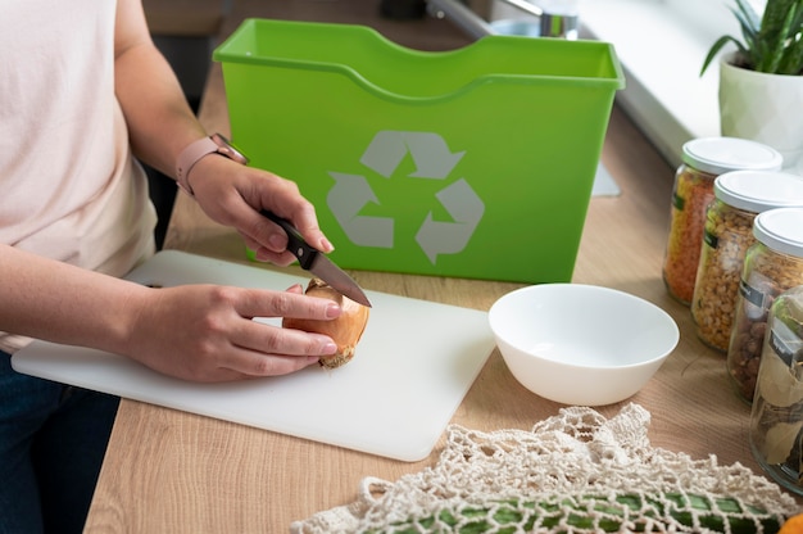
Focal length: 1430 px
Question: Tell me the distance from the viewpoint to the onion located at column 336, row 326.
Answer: 114.2 cm

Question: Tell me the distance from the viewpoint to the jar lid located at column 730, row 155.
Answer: 122.0 cm

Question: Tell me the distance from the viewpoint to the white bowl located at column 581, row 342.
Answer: 120.7 cm

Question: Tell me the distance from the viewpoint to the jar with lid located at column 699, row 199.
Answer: 123.0 cm

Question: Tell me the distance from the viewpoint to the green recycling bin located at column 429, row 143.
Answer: 125.4 cm

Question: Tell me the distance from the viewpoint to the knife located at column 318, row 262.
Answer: 117.6 cm

